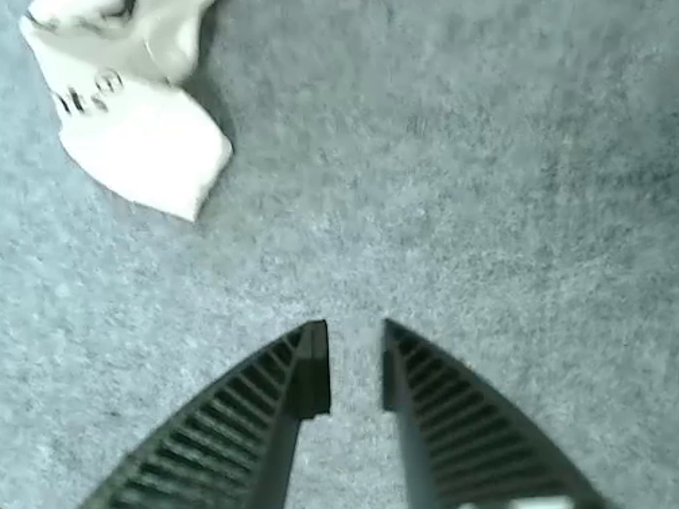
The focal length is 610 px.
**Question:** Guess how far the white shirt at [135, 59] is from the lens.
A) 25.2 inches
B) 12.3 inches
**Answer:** B) 12.3 inches

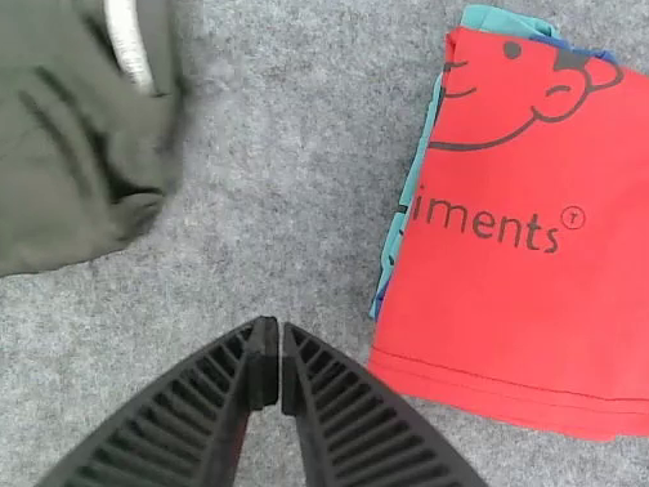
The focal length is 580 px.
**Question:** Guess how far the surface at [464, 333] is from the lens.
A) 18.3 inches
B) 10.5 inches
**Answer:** B) 10.5 inches

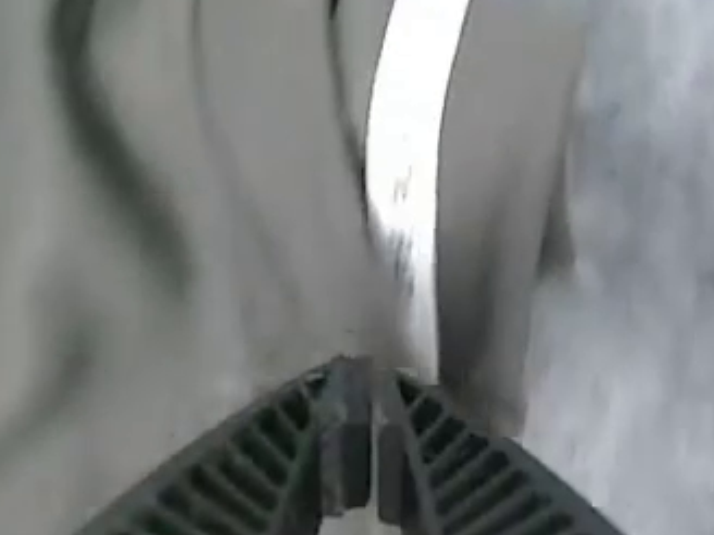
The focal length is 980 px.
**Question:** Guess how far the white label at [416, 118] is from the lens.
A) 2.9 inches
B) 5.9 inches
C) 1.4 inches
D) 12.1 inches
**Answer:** B) 5.9 inches

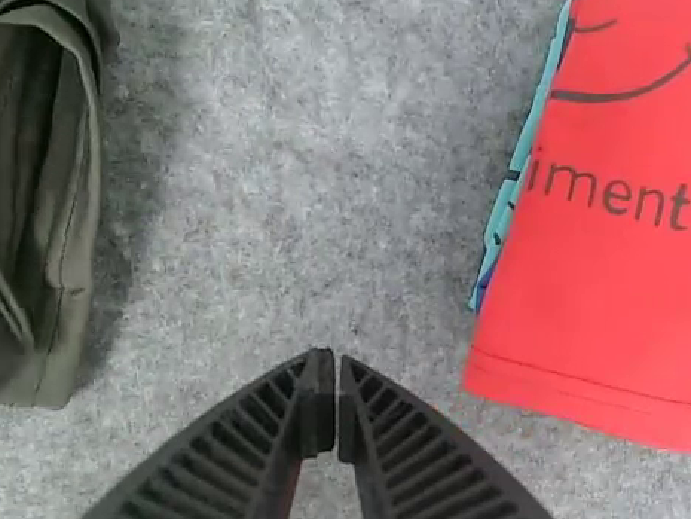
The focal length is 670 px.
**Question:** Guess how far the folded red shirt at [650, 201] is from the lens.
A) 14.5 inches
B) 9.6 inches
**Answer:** B) 9.6 inches

